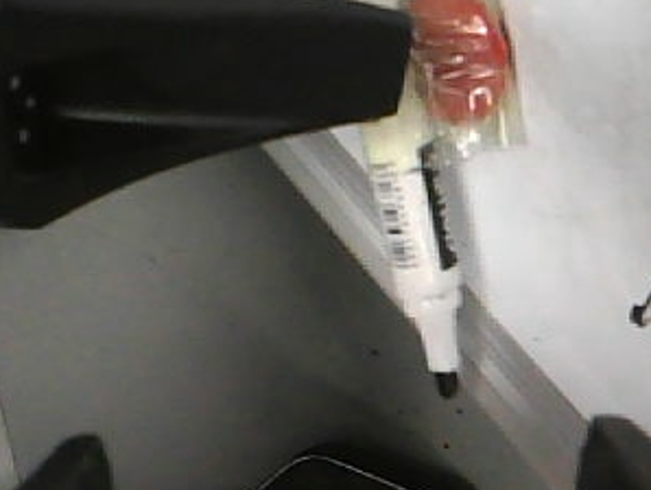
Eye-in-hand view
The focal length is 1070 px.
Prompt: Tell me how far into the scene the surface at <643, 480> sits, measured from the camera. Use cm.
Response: Approximately 9.7cm.

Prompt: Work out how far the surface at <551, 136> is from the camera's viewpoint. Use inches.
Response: Approximately 8.8in.

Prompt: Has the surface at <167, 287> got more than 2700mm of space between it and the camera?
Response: Nope.

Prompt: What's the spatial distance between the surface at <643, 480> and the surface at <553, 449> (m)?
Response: Approximately 0.153m.

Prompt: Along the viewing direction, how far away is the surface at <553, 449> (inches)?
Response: Approximately 9.7in.

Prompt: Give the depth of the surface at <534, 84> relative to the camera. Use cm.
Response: Approximately 22.2cm.

